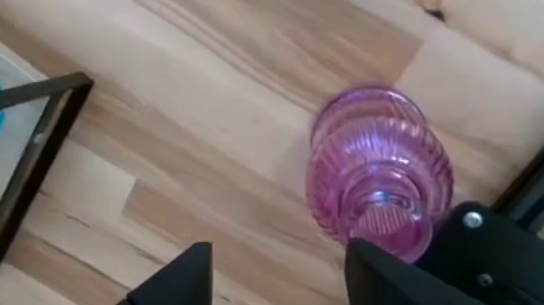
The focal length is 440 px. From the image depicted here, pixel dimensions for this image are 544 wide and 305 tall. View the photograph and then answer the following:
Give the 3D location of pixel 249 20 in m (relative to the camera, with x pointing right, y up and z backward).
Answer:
(-0.014, 0.077, -0.261)

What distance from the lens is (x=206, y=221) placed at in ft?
0.992

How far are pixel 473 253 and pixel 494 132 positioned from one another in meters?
0.070

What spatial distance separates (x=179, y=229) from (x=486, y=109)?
208 millimetres

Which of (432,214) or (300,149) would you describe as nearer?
(432,214)

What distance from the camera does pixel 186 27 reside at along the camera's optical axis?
10.52 inches

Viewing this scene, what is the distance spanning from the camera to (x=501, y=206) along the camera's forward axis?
26.1cm

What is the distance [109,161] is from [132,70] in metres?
0.067

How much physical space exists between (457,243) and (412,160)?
0.353ft

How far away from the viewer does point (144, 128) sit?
0.949 feet

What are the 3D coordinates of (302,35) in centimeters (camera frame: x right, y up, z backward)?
(1.7, 6.7, -25.9)

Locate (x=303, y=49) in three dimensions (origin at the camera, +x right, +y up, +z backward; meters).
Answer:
(0.018, 0.060, -0.261)

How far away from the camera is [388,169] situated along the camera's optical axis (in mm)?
168

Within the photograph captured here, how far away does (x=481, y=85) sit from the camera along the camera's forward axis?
0.253m

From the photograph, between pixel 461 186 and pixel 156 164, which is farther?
pixel 156 164

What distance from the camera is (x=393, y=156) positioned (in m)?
0.171

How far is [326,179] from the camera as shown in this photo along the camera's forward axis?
0.178 meters

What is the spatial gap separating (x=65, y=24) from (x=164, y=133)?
0.094 m

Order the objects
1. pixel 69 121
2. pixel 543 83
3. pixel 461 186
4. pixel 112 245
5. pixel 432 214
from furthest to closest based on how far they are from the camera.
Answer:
pixel 112 245
pixel 69 121
pixel 461 186
pixel 543 83
pixel 432 214

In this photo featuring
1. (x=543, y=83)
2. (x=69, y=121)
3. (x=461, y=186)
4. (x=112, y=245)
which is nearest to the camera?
(x=543, y=83)

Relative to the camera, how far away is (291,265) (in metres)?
0.302

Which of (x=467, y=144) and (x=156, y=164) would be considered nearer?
(x=467, y=144)
